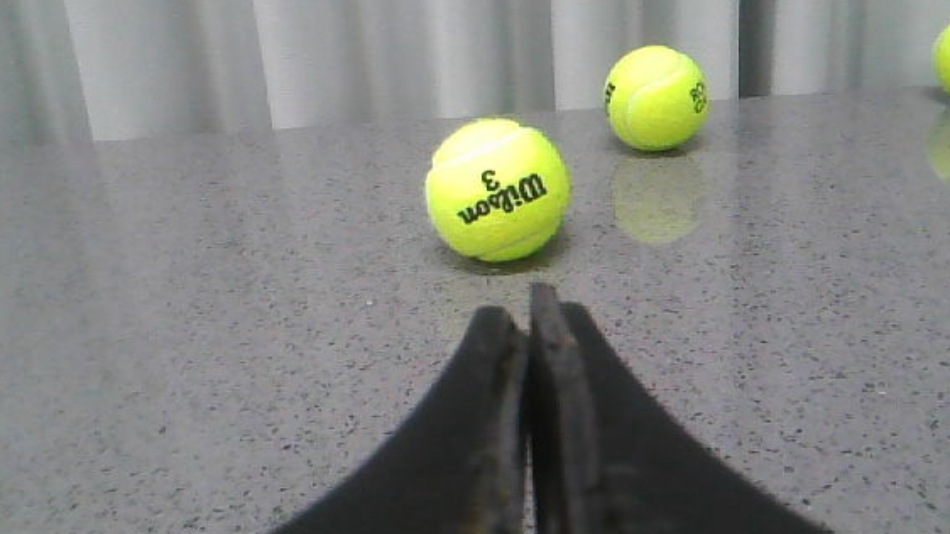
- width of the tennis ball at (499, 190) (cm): 6.7
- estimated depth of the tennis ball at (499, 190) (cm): 36.4
